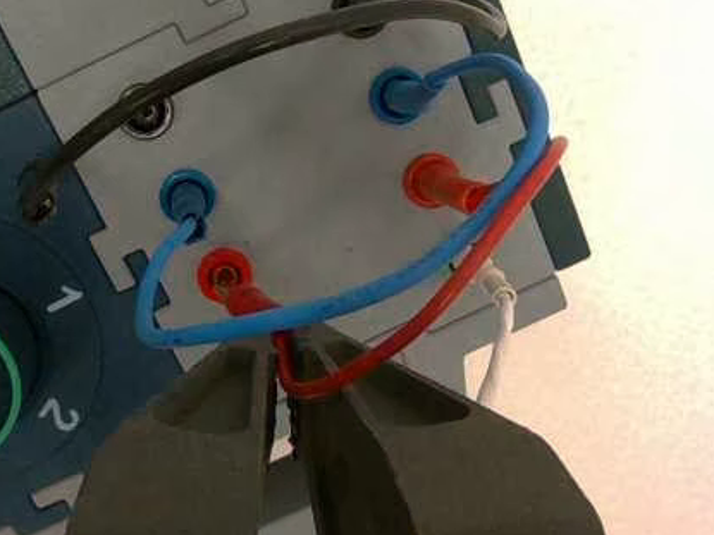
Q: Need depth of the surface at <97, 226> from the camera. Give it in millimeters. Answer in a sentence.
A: From the viewpoint of this photo, the surface at <97, 226> is 174 mm away.
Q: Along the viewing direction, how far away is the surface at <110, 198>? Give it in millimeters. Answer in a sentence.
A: The image puts the surface at <110, 198> at a depth of 173 mm.
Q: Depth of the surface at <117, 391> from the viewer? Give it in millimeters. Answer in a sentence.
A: The surface at <117, 391> is at a depth of 188 mm.
